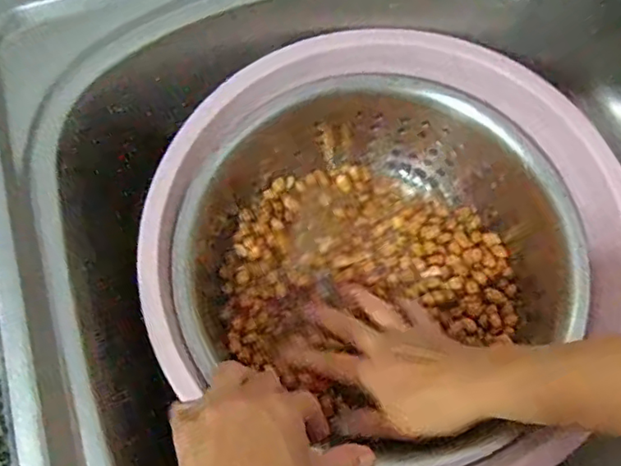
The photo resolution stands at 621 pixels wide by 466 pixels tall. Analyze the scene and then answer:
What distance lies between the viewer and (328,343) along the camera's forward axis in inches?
17.38

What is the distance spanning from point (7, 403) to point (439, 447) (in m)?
0.260

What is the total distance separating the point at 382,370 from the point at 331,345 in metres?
0.043

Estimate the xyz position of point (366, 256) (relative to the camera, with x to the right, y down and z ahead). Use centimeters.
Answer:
(4.8, 2.0, 50.7)

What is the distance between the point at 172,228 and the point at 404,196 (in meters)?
0.217

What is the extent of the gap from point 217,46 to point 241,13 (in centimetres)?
2.9

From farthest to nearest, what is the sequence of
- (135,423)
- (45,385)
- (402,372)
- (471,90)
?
(471,90) > (402,372) > (135,423) > (45,385)

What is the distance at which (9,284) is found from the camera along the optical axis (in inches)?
12.64

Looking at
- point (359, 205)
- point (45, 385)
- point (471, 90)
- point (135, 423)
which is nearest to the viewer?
point (45, 385)

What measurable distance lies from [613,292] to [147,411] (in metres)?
0.318

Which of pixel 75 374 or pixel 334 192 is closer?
pixel 75 374

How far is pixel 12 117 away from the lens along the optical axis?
35.6cm

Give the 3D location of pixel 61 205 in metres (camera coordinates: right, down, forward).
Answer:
(-0.152, -0.017, 0.353)

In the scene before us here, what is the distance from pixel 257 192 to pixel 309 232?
0.056m

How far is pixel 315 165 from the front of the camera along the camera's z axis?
0.527 m

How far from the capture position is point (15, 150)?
1.149ft

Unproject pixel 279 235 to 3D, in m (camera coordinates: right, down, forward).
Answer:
(-0.026, 0.002, 0.500)

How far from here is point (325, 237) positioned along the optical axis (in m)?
0.510

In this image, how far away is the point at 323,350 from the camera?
0.436 metres

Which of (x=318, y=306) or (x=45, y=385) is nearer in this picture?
(x=45, y=385)

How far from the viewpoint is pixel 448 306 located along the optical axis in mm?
483

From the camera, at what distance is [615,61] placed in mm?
526

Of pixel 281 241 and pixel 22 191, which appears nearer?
pixel 22 191
